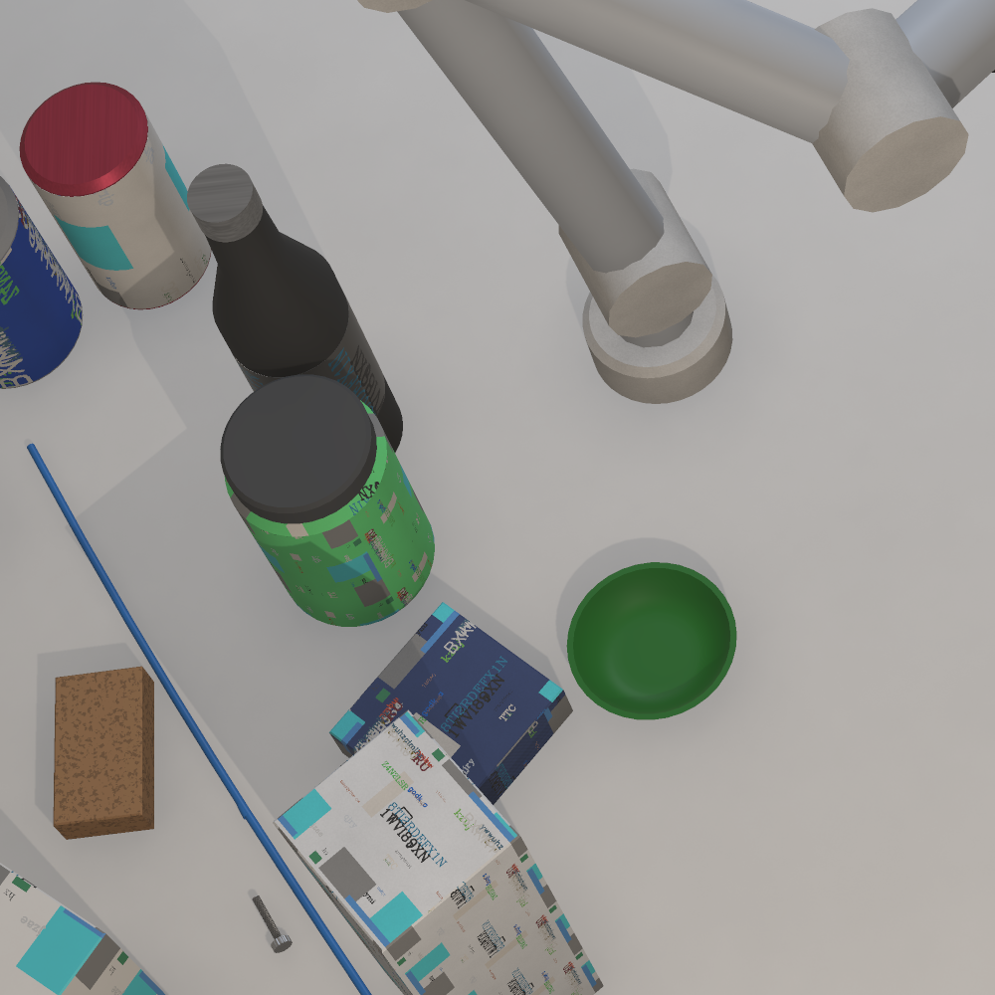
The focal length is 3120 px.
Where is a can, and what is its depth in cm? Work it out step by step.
Location: (114, 194)
Edges: (59, 227), (173, 164)
Span in the image = sqrt((173 - 59)^2 + (227 - 164)^2) = 130 px
Physical span ≈ 6.5 cm
Depth = focal length * physical span / span in the image = 3120 * 6.5 / 130 = 156.0 cm
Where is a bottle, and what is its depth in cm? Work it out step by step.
Location: (282, 298)
Edges: (228, 346), (341, 290)
Span in the image = sqrt((341 - 228)^2 + (346 - 290)^2) = 126 px
Physical span ≈ 5.8 cm
Depth = focal length * physical span / span in the image = 3120 * 5.8 / 126 = 143.6 cm
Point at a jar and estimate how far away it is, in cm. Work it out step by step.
Location: (326, 499)
Edges: (254, 537), (400, 464)
Span in the image = sqrt((400 - 254)^2 + (537 - 464)^2) = 163 px
Physical span ≈ 7.6 cm
Depth = focal length * physical span / span in the image = 3120 * 7.6 / 163 = 145.5 cm
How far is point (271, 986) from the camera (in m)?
1.451
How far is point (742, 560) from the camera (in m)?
1.499
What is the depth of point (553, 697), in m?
1.456
